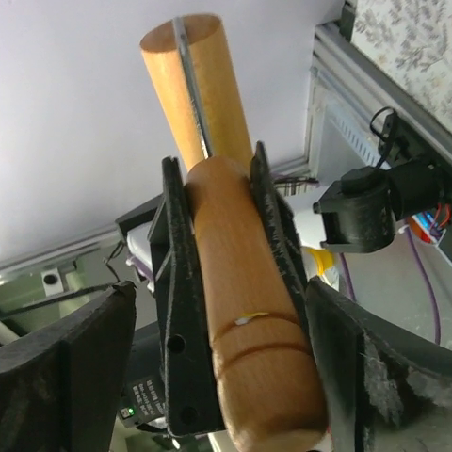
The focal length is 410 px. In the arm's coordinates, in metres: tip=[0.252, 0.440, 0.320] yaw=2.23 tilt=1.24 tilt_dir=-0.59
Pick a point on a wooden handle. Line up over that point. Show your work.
Wooden handle: pixel (265, 367)
Spot straight below the gripper: (279, 259)
Error right in the image: about 0.034 m (as if seen from straight overhead; perspective puts the point's pixel left of the landing spot)
Error up in the image: about 0.033 m (as if seen from straight overhead; perspective puts the point's pixel below the landing spot)
Image right, in the arm's axes = (cos(yaw), sin(yaw)) = (cos(2.23), sin(2.23)) = (-0.612, 0.790)
Image up, in the arm's axes = (-sin(yaw), cos(yaw)) = (-0.790, -0.612)
Move = error right * image right + error up * image up = 0.034 * (-0.612, 0.790) + 0.033 * (-0.790, -0.612) = (-0.047, 0.007) m
Goal = tip + move = (0.252, 0.440) + (-0.047, 0.007) = (0.205, 0.447) m
Distance to move = sqrt((-0.047)^2 + 0.007^2) = 0.048 m
Lined up to begin with (within 0.02 m)? 0.048 >= 0.02, so no
